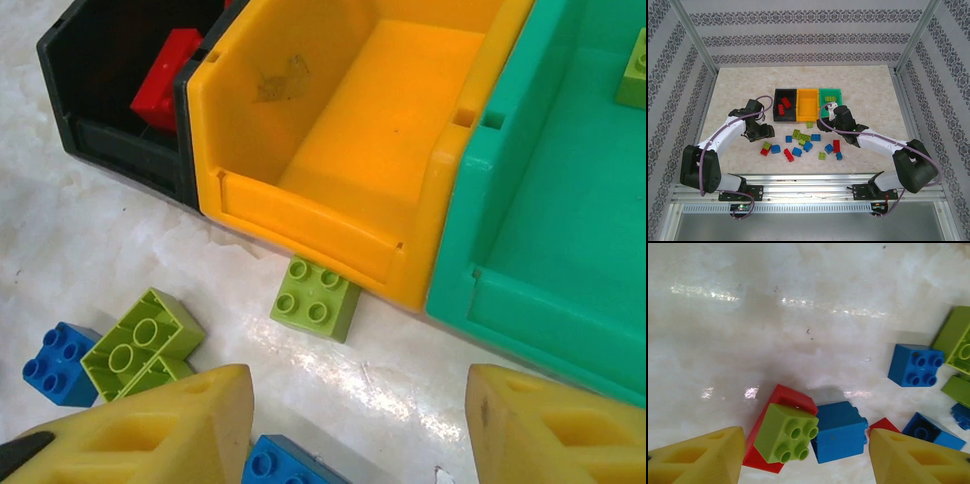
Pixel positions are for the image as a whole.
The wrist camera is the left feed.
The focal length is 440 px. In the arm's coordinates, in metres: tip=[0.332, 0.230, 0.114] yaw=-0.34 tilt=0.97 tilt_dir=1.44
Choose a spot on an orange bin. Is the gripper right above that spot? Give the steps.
Orange bin: pixel (368, 82)
Going straight down, the gripper lands at: (428, 418)
Offset right in the image: about -0.020 m
Offset up in the image: about 0.184 m
Image right, in the arm's axes = (cos(yaw), sin(yaw)) = (cos(-0.34), sin(-0.34)) = (0.943, -0.333)
Image up, in the arm's axes = (-sin(yaw), cos(yaw)) = (0.333, 0.943)
Move = offset right * image right + offset up * image up = -0.020 * (0.943, -0.333) + 0.184 * (0.333, 0.943) = (0.042, 0.180) m
New position = tip + move = (0.332, 0.230) + (0.042, 0.180) = (0.374, 0.410) m
Distance to move = sqrt(0.042^2 + 0.180^2) = 0.185 m
Lined up (within 0.02 m)? 0.185 >= 0.02, so no
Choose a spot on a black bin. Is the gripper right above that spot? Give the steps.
Black bin: pixel (113, 132)
Going straight down, the gripper lands at: (428, 418)
Offset right in the image: about -0.156 m
Offset up in the image: about 0.143 m
Image right, in the arm's axes = (cos(yaw), sin(yaw)) = (cos(-0.34), sin(-0.34)) = (0.943, -0.333)
Image up, in the arm's axes = (-sin(yaw), cos(yaw)) = (0.333, 0.943)
Move = offset right * image right + offset up * image up = -0.156 * (0.943, -0.333) + 0.143 * (0.333, 0.943) = (-0.099, 0.187) m
New position = tip + move = (0.332, 0.230) + (-0.099, 0.187) = (0.233, 0.417) m
Distance to move = sqrt((-0.099)^2 + 0.187^2) = 0.212 m
Lined up (within 0.02 m)? 0.212 >= 0.02, so no
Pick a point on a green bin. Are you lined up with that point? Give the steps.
Green bin: pixel (581, 239)
Going straight down, the gripper lands at: (428, 418)
Offset right in the image: about 0.073 m
Offset up in the image: about 0.070 m
Image right, in the arm's axes = (cos(yaw), sin(yaw)) = (cos(-0.34), sin(-0.34)) = (0.943, -0.333)
Image up, in the arm's axes = (-sin(yaw), cos(yaw)) = (0.333, 0.943)
Move = offset right * image right + offset up * image up = 0.073 * (0.943, -0.333) + 0.070 * (0.333, 0.943) = (0.092, 0.042) m
New position = tip + move = (0.332, 0.230) + (0.092, 0.042) = (0.424, 0.272) m
Distance to move = sqrt(0.092^2 + 0.042^2) = 0.101 m
Lined up (within 0.02 m)? 0.101 >= 0.02, so no
